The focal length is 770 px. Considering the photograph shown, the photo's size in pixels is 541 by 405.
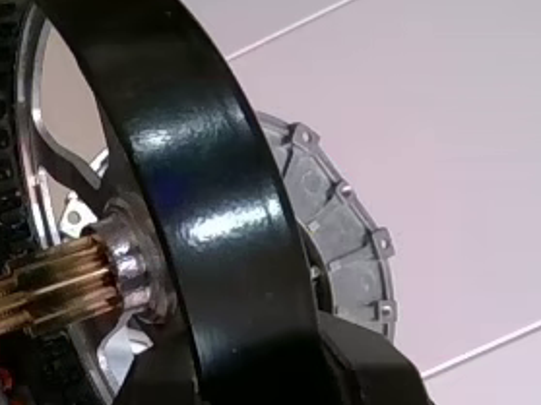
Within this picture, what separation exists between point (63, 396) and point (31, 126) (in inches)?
2.21

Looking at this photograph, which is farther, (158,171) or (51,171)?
(51,171)

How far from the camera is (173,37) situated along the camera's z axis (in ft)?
0.289

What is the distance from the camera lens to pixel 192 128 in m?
0.082

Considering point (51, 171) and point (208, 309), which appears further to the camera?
point (51, 171)

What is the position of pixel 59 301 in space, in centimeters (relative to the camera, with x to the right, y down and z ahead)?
(-3.4, 1.6, 11.8)

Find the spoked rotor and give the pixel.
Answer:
(130,198)

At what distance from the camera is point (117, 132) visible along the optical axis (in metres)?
0.080

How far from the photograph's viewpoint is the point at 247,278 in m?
0.078

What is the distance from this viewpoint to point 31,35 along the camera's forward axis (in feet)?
0.452

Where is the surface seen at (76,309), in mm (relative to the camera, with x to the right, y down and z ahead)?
(-31, 17, 118)

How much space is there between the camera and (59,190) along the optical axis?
16.3 cm

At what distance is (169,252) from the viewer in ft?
0.249

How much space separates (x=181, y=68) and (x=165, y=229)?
20 mm

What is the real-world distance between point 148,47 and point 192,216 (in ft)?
0.070

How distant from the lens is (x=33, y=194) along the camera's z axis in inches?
6.30
